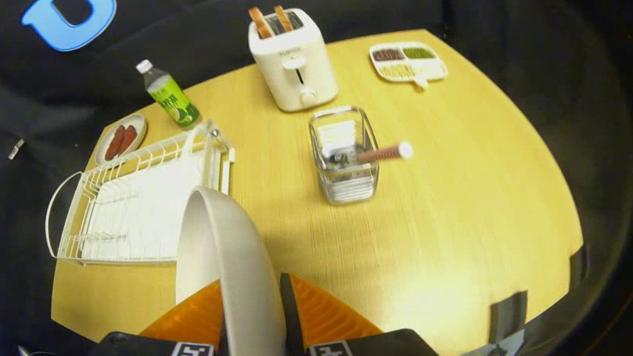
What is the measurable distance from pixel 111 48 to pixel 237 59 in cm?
39.3

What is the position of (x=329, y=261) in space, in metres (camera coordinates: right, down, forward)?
(0.020, 0.116, 0.298)

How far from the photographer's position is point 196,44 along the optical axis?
561 mm

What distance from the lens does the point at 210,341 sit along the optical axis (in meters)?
0.067

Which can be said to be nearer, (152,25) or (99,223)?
(99,223)

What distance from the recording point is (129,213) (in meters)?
0.402

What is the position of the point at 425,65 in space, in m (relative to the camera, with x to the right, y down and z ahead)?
(0.244, -0.266, 0.462)

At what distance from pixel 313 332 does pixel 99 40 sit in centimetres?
85.9

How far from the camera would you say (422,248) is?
11.25 inches

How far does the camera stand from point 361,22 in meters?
0.619

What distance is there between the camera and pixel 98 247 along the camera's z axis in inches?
14.59

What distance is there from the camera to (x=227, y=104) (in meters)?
0.534

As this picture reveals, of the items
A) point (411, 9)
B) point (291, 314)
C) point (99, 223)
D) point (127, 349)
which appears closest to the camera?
point (127, 349)

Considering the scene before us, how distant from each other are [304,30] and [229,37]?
34.5 centimetres

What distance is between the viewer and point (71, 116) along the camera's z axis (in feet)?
1.982

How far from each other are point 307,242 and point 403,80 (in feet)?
1.282

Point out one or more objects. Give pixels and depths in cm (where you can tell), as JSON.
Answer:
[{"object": "white wire dish rack", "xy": [138, 206]}, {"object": "green-labelled bottle", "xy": [170, 95], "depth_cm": 42.2}, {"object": "white toaster", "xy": [293, 61], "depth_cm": 35.7}, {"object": "white plate", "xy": [225, 260]}, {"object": "clear wire basket", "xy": [344, 156]}, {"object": "divided snack tray", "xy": [408, 62], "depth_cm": 47.1}]

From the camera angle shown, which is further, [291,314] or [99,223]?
[99,223]
